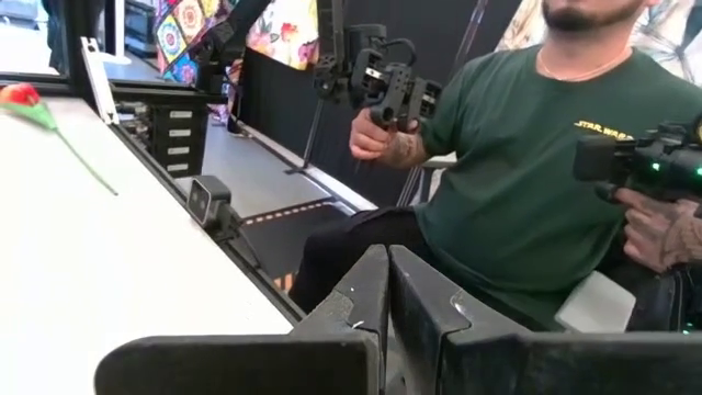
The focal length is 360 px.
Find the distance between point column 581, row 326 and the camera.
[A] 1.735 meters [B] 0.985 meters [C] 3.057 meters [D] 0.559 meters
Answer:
[D]
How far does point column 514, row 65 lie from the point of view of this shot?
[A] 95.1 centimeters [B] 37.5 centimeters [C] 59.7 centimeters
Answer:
[C]
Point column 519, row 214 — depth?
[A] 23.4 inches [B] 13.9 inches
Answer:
[A]
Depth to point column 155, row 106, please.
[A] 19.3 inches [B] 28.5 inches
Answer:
[B]
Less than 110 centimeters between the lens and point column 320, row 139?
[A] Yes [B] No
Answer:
[B]
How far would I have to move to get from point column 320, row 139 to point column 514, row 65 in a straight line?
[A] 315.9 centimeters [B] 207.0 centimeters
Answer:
[B]
